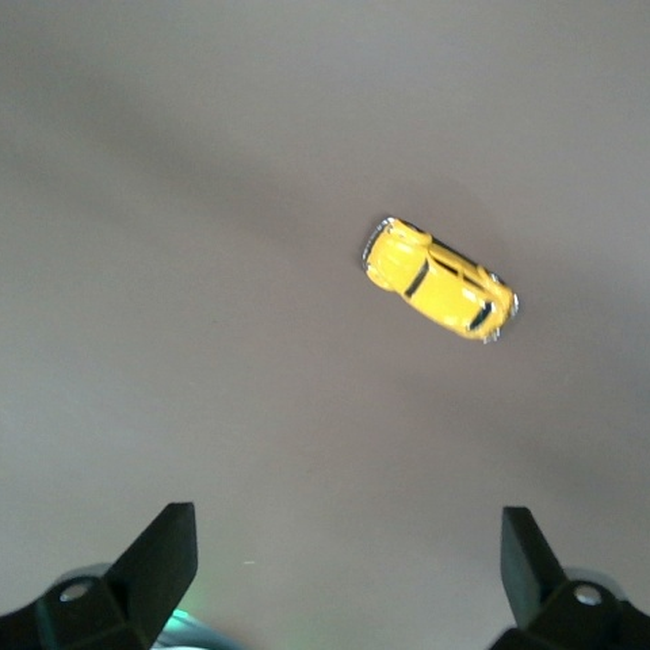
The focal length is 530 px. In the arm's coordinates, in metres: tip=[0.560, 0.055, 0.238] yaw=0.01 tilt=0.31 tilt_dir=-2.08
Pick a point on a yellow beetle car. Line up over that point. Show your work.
Yellow beetle car: at (452, 290)
Going straight down, the gripper lands at: (415, 301)
Offset right in the image: about 0.024 m
Offset up in the image: about 0.010 m
Image right, in the arm's axes = (cos(yaw), sin(yaw)) = (cos(0.01), sin(0.01)) = (1.000, 0.010)
Image up, in the arm's axes = (-sin(yaw), cos(yaw)) = (-0.010, 1.000)
Move = offset right * image right + offset up * image up = 0.024 * (1.000, 0.010) + 0.010 * (-0.010, 1.000) = (0.024, 0.010) m
Goal = tip + move = (0.560, 0.055) + (0.024, 0.010) = (0.584, 0.065) m
Distance to move = sqrt(0.024^2 + 0.010^2) = 0.026 m
Lined up to begin with (within 0.02 m)? 0.026 >= 0.02, so no
